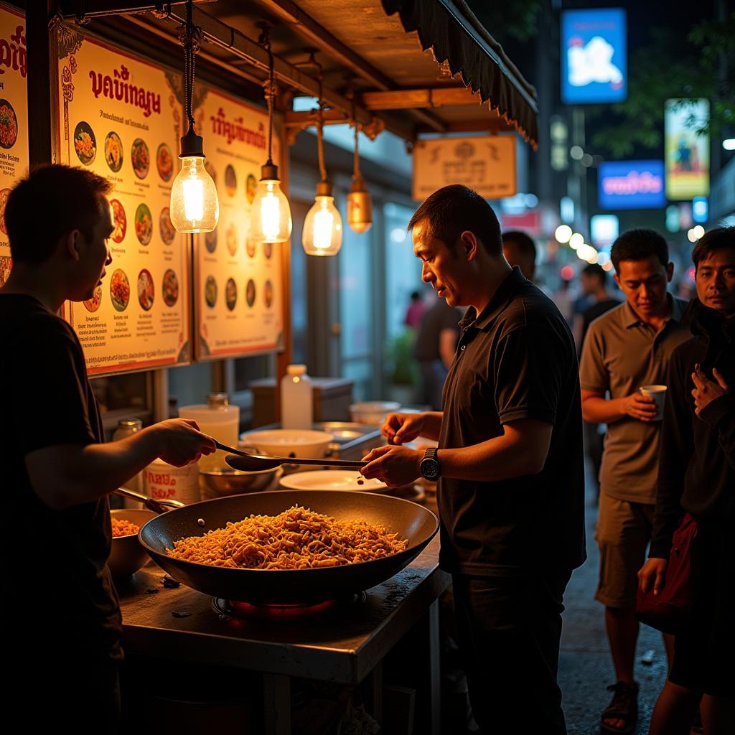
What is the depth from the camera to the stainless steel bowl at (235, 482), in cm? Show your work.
Edges: (199, 485), (281, 474)
Real size parallel to the image plane ~ 38.2 cm
Size in pixels = sqrt((281 - 199)**2 + (485 - 474)**2) = 83 px
Focal length ~ 830 px
Depth = focal length * real size / size in pixels = 830 * 38.2 / 83 = 382.0 cm
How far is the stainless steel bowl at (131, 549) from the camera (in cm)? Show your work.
Edges: (127, 509), (124, 584)
Real size parallel to the image plane ~ 26.0 cm
Size in pixels = sqrt((127 - 124)**2 + (584 - 509)**2) = 75 px
Depth = focal length * real size / size in pixels = 830 * 26.0 / 75 = 287.7 cm
